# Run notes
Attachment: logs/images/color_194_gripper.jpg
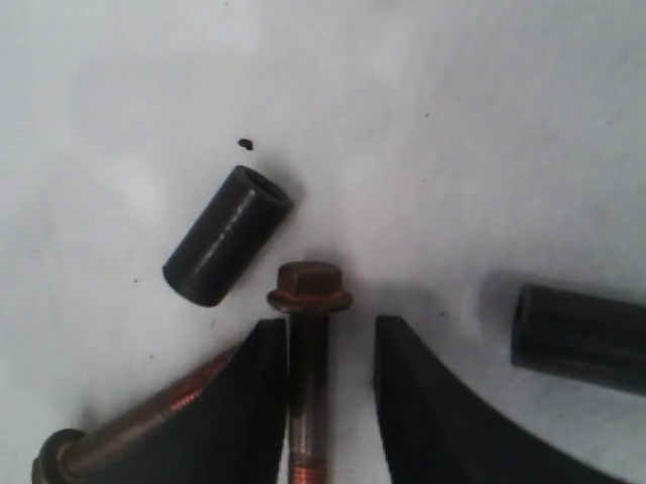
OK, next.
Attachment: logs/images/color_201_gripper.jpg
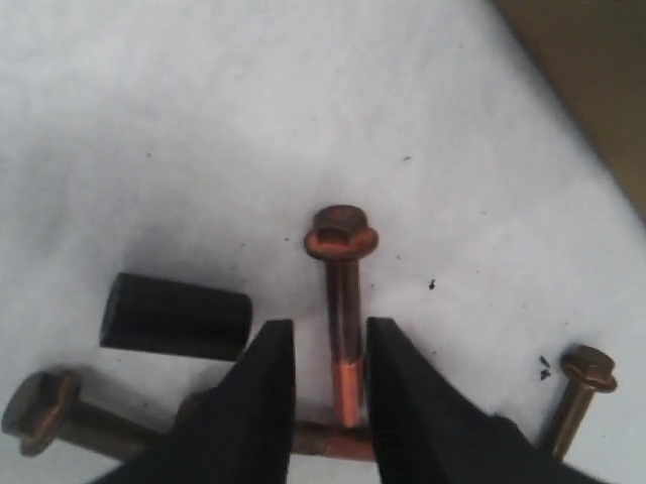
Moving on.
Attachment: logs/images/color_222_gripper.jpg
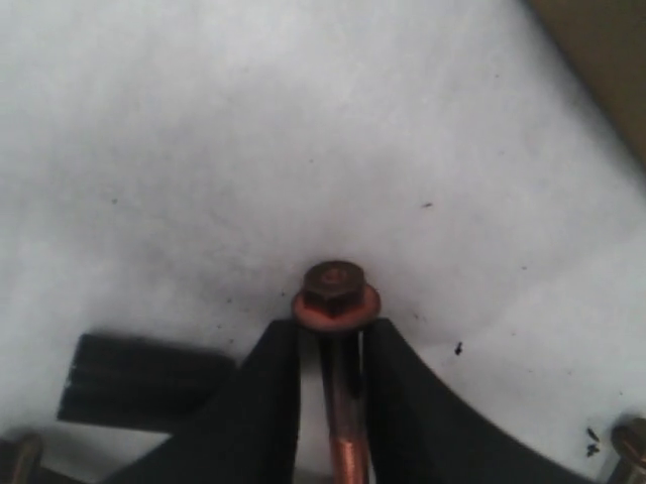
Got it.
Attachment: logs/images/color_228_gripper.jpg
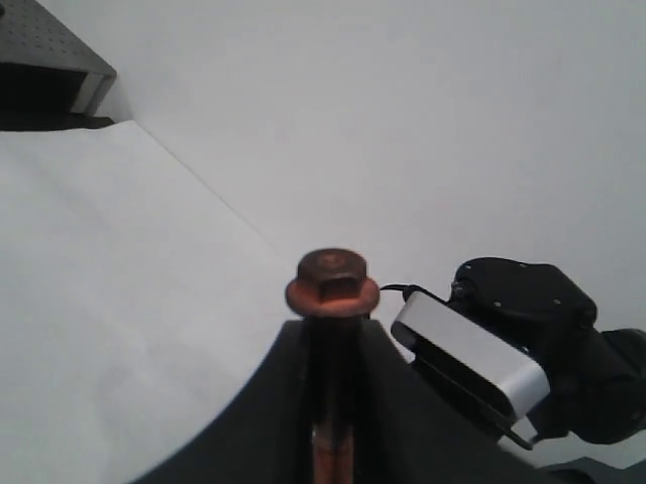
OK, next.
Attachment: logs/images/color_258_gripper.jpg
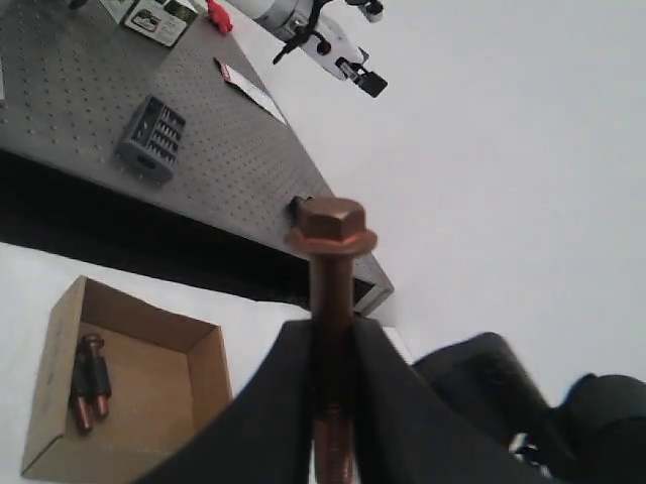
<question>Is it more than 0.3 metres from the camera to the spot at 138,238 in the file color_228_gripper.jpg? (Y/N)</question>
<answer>Y</answer>
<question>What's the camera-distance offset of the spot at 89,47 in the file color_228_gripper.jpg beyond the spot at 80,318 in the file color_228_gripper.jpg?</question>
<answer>0.354 metres behind.</answer>
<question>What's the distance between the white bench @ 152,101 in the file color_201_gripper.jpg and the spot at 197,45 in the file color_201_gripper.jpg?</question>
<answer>~0.017 metres</answer>
